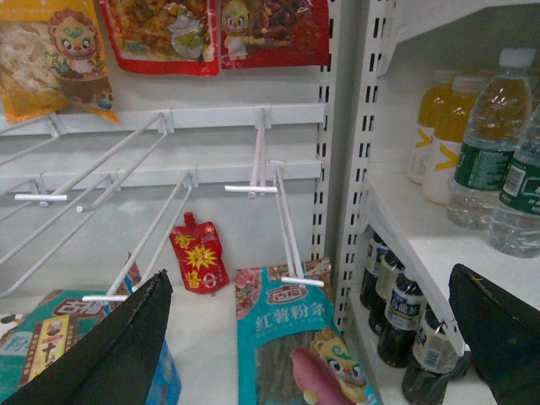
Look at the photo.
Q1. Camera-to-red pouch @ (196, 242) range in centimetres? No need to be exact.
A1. 66cm

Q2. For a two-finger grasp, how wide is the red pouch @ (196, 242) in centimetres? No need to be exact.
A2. 9cm

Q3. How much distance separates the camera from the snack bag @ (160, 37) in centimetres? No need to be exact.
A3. 45cm

